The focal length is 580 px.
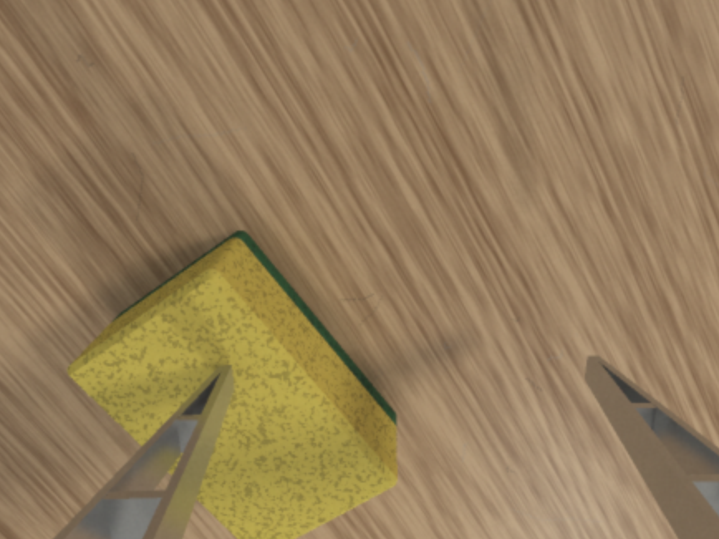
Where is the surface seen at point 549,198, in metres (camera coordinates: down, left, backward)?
(-0.021, -0.057, -0.171)

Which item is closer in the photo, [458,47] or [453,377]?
[458,47]

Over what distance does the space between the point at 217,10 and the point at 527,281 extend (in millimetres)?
121

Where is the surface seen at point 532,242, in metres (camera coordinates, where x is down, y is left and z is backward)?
(-0.008, -0.054, -0.177)

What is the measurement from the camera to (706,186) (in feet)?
0.548

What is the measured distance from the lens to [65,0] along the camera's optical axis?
15.8 cm

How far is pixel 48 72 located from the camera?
6.53 inches

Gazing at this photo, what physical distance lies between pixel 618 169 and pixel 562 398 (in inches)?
3.18

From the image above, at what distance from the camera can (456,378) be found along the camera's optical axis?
19.8 cm

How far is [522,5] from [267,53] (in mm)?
71

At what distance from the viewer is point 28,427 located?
8.49 inches

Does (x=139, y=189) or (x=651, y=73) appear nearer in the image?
(x=651, y=73)

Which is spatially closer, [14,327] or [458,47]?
[458,47]

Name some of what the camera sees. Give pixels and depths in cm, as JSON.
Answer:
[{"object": "sponge", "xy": [284, 395], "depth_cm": 16.3}]

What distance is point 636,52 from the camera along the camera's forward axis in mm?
154

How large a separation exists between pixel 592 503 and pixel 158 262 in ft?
0.583

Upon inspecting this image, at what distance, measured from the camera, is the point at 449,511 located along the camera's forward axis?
0.221 meters

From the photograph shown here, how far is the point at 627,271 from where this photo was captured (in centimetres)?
17.9
